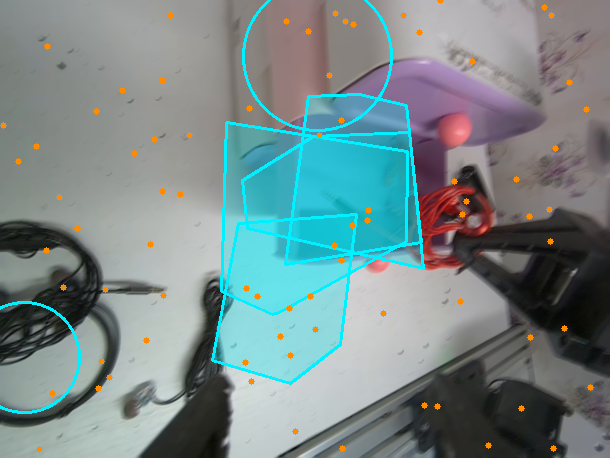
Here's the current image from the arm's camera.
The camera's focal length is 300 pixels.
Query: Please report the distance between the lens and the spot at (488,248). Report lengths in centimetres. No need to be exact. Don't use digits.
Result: Twenty centimetres.
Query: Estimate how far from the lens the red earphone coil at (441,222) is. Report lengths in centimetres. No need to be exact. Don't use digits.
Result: Twenty-three centimetres.
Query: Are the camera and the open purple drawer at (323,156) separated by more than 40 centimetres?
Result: No.
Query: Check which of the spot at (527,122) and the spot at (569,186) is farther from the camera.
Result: The spot at (569,186).
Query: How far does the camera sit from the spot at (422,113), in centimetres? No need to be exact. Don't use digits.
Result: Twenty-one centimetres.
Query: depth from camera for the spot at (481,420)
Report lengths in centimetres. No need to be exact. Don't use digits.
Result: Seven centimetres.
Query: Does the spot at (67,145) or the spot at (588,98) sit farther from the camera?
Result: The spot at (588,98).
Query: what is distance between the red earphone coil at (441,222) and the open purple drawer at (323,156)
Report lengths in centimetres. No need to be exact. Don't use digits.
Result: Twelve centimetres.
